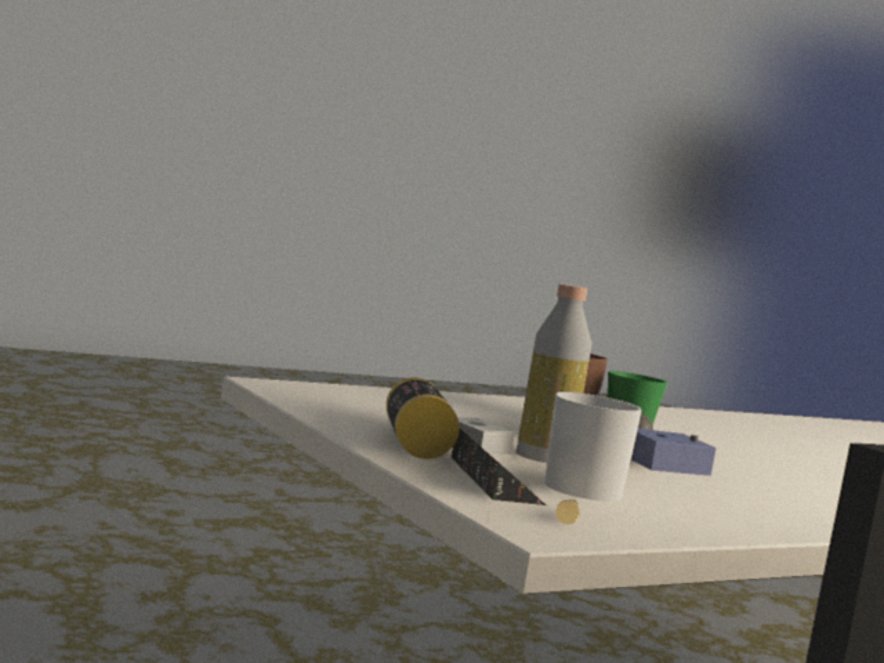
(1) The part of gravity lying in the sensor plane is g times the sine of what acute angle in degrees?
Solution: 85
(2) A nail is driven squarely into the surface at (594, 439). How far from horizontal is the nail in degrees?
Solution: 2
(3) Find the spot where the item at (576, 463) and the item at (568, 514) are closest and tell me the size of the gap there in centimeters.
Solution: 7
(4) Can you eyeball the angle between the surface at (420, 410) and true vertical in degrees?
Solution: 0
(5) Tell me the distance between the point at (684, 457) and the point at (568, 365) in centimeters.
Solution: 18
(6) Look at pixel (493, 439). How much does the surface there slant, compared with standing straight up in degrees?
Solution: 0
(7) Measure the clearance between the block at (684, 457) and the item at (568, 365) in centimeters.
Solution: 9
